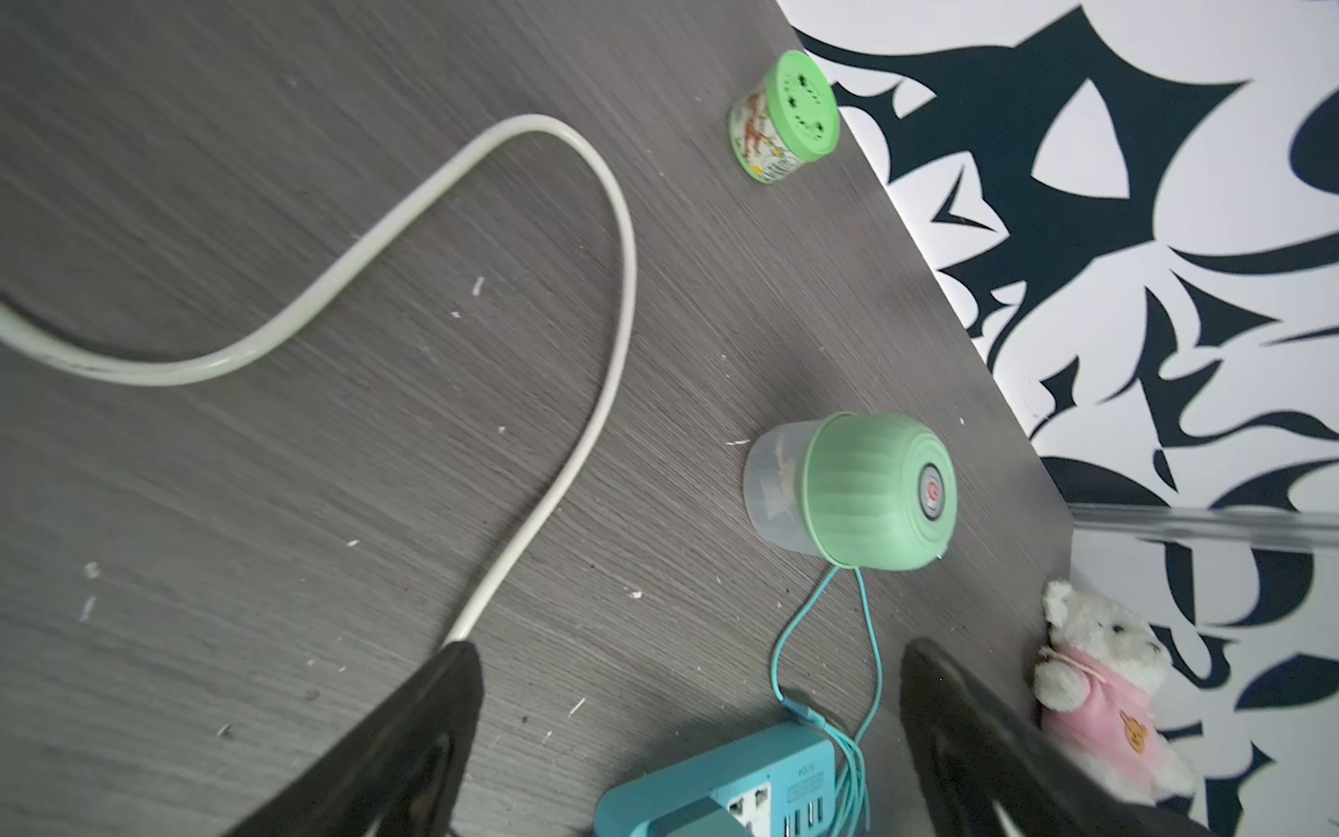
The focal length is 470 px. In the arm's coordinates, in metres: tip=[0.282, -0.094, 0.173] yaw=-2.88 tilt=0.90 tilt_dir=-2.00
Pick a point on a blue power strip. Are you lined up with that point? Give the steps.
Blue power strip: pixel (760, 786)
Going straight down, the gripper lands at: (471, 571)
Gap right in the picture ≈ 0.156 m
Gap up in the picture ≈ -0.120 m
Picture right, in the arm's axes = (cos(yaw), sin(yaw)) = (cos(-2.88), sin(-2.88)) = (-0.966, -0.259)
Picture up, in the arm's axes = (-sin(yaw), cos(yaw)) = (0.259, -0.966)
Move = gap right · picture right + gap up · picture up = 0.156 · (-0.966, -0.259) + (-0.120) · (0.259, -0.966) = (-0.182, 0.076) m
Target = tip + move = (0.282, -0.094) + (-0.182, 0.076) = (0.100, -0.018) m
Length of the move = √((-0.182)² + 0.076²) = 0.197 m
Lined up (within 0.02 m)? 0.197 ≥ 0.02, so no
